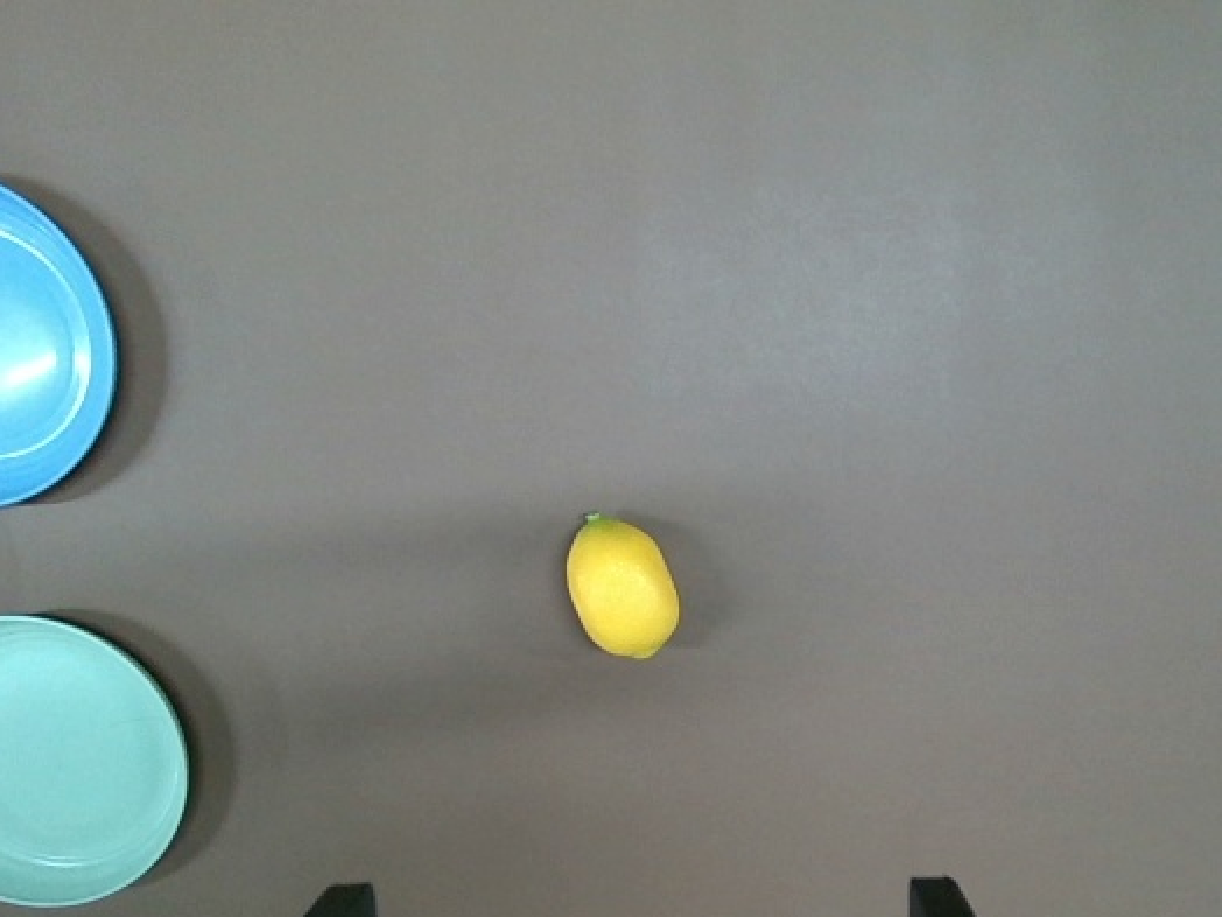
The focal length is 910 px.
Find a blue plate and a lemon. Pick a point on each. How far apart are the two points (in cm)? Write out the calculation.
Blue plate: pixel (26, 339), depth ≈ 54.3 cm
Lemon: pixel (621, 589), depth ≈ 52.3 cm
Difference in the image plane ≈ 39.4 cm
Depth difference = 54.3 - 52.3 = 2.0 cm
Straight-line distance = √(difference in the image plane² + depth difference²) = √(39.4² + 2.0²) = 39.5 cm
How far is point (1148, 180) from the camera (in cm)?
54.0
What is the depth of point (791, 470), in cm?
57.0
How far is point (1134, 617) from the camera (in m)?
0.588
